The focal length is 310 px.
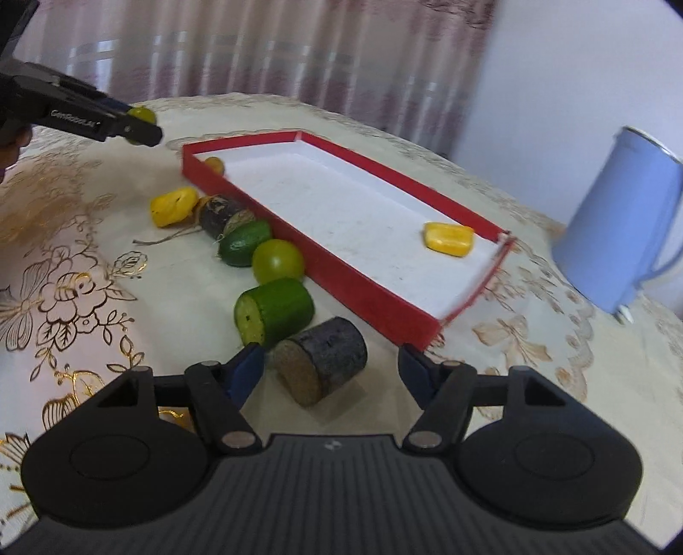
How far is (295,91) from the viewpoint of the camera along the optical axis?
1002mm

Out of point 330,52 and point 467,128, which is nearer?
point 330,52

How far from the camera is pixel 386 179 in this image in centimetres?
36.6

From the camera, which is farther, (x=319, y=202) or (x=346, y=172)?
(x=346, y=172)

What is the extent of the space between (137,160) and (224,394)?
0.388 meters

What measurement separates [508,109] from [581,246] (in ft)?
3.300

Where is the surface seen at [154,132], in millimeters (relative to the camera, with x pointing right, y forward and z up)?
(-144, 213, 112)

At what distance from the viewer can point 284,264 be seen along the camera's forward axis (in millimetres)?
198

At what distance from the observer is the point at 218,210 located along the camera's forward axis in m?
0.226

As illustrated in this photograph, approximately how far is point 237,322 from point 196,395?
0.103m

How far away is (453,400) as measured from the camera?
0.071 meters

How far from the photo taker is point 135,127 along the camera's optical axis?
0.189 m

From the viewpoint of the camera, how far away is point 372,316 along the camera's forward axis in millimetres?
198

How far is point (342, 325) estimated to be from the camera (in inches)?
6.26

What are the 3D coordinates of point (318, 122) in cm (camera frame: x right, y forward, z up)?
(-2.9, 64.1, 32.1)

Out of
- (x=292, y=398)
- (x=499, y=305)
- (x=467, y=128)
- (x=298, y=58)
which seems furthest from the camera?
(x=467, y=128)

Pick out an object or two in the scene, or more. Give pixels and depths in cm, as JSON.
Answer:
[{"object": "small avocado", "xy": [244, 243], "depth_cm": 21.4}, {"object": "green round fruit", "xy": [278, 260], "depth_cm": 19.8}, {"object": "green cucumber chunk", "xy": [275, 309], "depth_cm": 16.4}]

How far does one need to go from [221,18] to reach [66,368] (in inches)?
43.53
